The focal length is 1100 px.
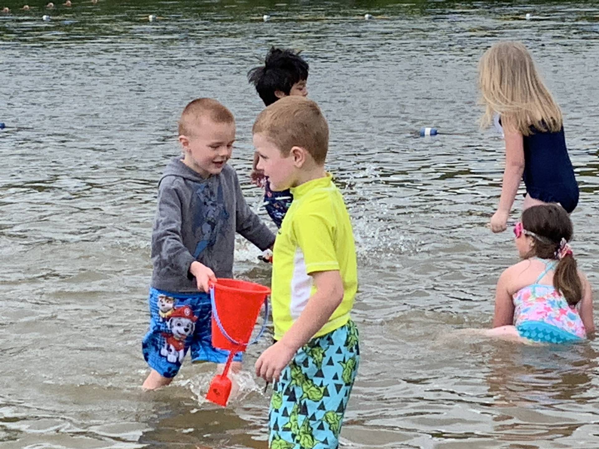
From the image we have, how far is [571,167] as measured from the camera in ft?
20.4

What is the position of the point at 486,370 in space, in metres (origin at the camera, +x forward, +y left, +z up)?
(5.64, -0.96, -0.75)

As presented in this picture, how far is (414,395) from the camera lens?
5.32 metres

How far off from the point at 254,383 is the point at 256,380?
0.18 m

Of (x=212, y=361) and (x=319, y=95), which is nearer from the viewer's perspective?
(x=212, y=361)

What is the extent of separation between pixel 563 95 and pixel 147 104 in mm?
6093

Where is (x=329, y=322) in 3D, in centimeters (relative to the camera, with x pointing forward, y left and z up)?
(369, -10, -33)

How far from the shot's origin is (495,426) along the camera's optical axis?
16.0ft

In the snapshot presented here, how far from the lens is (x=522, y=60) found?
6059mm

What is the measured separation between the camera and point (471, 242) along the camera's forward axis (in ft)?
27.1

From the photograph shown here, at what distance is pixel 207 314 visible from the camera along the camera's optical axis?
4.95 metres

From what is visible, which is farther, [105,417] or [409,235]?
[409,235]

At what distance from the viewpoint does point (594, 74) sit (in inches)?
711

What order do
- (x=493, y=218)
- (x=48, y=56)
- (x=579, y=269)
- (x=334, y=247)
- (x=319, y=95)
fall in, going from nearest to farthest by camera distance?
(x=334, y=247) < (x=493, y=218) < (x=579, y=269) < (x=319, y=95) < (x=48, y=56)

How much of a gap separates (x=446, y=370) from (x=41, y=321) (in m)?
2.52

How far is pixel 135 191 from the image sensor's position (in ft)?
33.5

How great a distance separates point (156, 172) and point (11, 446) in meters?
6.50

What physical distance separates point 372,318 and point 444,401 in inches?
57.5

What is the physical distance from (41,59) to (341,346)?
19.7m

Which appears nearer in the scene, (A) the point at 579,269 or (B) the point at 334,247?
(B) the point at 334,247

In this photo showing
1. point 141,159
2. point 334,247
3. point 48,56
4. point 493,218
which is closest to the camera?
point 334,247

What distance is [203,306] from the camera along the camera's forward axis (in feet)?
16.1

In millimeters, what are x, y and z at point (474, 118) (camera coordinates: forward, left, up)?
(14125, -2247, 1360)
